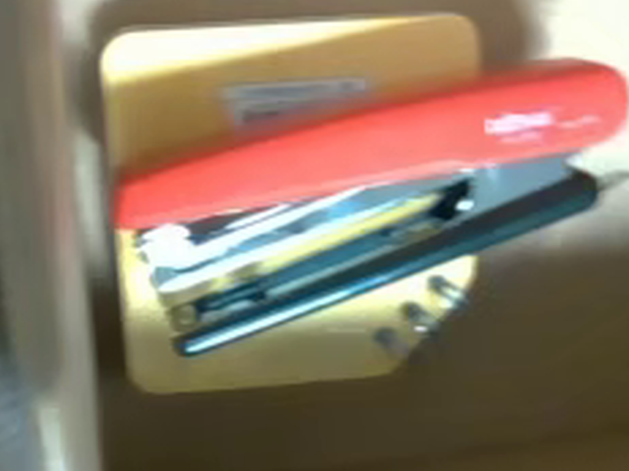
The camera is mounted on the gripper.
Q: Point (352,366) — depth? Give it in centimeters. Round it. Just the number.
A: 21
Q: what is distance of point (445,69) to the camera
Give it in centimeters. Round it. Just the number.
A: 19
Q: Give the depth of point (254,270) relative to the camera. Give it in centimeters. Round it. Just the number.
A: 18
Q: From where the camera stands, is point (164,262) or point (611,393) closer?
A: point (164,262)
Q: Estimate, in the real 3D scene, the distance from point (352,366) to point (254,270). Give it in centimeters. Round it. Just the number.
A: 4
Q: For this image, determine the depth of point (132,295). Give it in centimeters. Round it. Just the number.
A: 19
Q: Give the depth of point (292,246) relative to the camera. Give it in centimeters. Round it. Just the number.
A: 18
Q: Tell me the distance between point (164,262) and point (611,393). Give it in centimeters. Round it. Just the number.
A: 13
